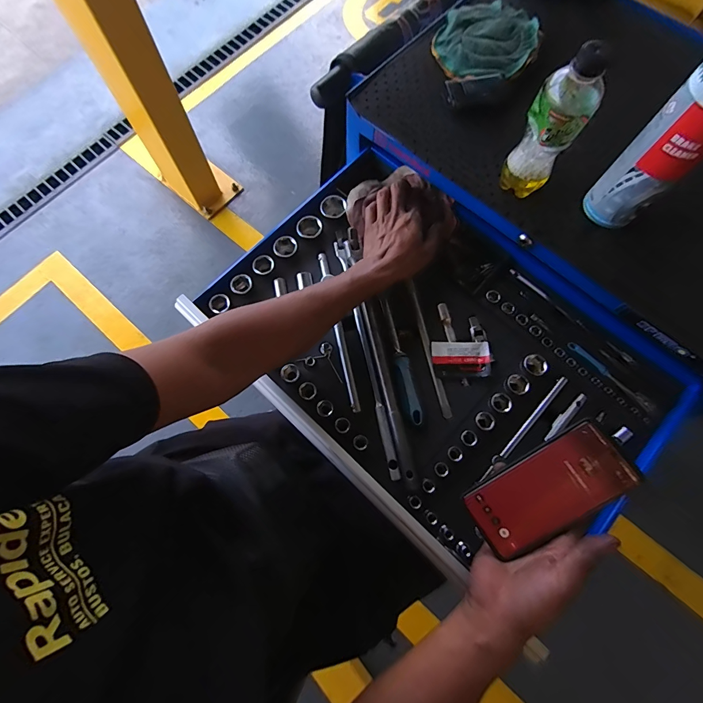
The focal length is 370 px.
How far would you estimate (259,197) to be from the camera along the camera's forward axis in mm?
1745

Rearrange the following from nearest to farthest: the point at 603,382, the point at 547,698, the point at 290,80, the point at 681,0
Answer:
the point at 603,382
the point at 681,0
the point at 547,698
the point at 290,80

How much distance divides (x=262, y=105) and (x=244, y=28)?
23.71 inches

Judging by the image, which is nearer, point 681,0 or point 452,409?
point 452,409

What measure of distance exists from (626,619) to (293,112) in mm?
2547

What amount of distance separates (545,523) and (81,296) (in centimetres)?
177.7

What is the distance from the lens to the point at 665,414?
496 mm

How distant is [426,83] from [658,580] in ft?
5.260

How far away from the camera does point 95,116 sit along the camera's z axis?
71.17 inches

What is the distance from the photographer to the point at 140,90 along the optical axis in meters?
1.438

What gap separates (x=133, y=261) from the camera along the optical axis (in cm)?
153.0

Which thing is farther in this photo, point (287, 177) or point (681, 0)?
point (287, 177)

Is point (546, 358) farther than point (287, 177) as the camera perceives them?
No

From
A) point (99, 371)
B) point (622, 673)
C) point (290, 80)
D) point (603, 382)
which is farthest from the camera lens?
point (290, 80)

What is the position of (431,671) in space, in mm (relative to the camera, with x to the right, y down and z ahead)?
(78, 312, 363)

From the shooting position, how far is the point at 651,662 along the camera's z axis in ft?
3.917

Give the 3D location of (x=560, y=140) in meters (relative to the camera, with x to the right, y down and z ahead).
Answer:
(0.232, -0.235, 0.414)

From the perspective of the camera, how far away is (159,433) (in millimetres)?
546

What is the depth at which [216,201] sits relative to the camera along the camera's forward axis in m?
1.645

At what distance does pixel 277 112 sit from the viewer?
6.026 feet

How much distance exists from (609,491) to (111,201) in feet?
6.460

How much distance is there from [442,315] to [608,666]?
1583 millimetres

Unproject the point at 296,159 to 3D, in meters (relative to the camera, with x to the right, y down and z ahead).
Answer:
(-0.267, -0.936, 1.778)
